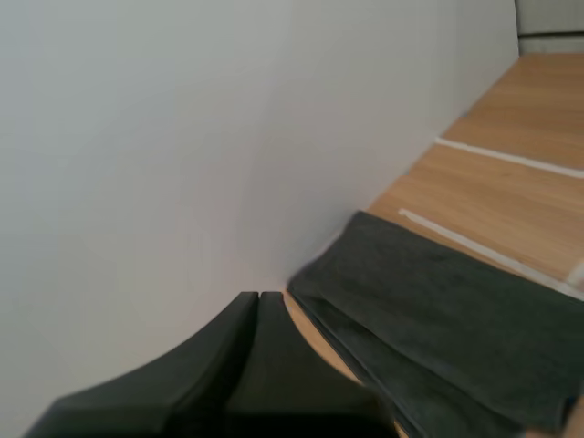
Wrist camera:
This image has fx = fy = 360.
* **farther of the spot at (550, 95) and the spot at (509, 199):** the spot at (550, 95)
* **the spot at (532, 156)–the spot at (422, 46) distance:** 0.24 m
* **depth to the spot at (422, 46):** 0.55 m
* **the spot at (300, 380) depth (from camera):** 0.06 m
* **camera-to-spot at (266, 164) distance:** 0.48 m
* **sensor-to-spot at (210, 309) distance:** 0.52 m
